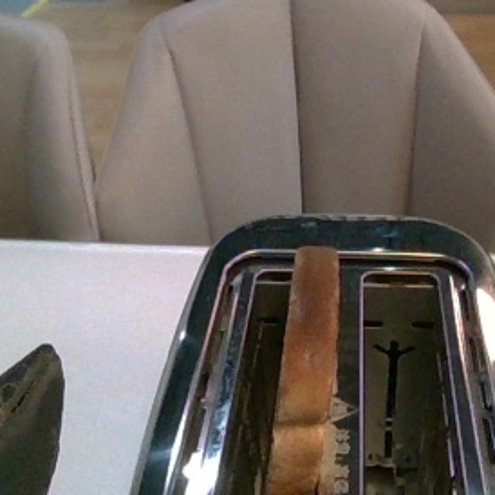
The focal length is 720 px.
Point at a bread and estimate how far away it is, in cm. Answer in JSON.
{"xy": [308, 376], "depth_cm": 25.5}
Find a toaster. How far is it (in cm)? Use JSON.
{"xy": [439, 396], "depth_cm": 31.9}
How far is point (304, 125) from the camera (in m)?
0.88
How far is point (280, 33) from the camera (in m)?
0.86
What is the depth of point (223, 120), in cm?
84.9
